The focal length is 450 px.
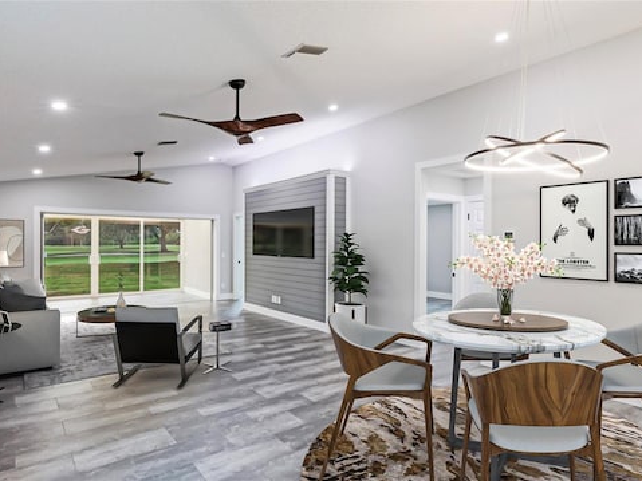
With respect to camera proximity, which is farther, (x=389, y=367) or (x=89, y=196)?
(x=89, y=196)

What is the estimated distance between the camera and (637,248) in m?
3.85

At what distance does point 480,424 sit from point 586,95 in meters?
3.45

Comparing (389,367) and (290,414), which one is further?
(290,414)

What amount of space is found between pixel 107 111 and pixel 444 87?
11.8 feet

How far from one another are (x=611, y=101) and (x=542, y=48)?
77cm

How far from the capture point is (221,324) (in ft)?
15.1

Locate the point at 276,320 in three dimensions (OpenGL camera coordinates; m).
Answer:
(-0.77, -1.39, -7.78)

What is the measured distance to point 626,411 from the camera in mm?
3674

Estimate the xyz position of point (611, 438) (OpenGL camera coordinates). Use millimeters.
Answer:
(1978, -1350, -3082)

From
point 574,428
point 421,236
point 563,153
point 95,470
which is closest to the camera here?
point 574,428

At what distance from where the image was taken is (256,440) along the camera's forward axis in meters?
3.09

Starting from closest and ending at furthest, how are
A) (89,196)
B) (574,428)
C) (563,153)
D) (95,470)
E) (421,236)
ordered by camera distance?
(574,428) → (95,470) → (563,153) → (421,236) → (89,196)

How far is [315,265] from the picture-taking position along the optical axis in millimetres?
7144

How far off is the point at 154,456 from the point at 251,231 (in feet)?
20.7

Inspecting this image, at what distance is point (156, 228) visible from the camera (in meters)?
11.6

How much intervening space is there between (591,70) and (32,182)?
358 inches

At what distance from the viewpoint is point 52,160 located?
661cm

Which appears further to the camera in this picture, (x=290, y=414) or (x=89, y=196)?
(x=89, y=196)

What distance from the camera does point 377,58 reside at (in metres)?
4.00

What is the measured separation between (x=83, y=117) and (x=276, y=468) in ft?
12.3

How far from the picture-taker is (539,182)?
452cm

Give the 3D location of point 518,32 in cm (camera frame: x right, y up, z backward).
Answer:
(162, 171, -372)
